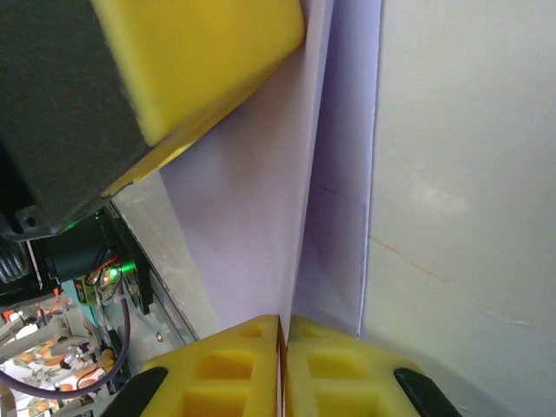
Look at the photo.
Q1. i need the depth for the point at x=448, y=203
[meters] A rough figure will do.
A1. The camera sees the point at x=448, y=203 at a depth of 0.06 m.

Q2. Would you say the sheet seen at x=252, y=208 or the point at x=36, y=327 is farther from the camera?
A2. Measured from the camera, the farther of the sheet seen at x=252, y=208 and the point at x=36, y=327 is the point at x=36, y=327.

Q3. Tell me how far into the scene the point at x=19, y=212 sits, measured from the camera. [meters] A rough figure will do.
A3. Relative to the camera, the point at x=19, y=212 sits at a depth of 0.08 m.

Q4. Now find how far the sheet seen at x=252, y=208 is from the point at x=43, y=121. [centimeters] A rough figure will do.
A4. The straight-line distance between the point at x=43, y=121 and the sheet seen at x=252, y=208 is 7 cm.

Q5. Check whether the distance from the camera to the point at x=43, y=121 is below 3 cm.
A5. nope

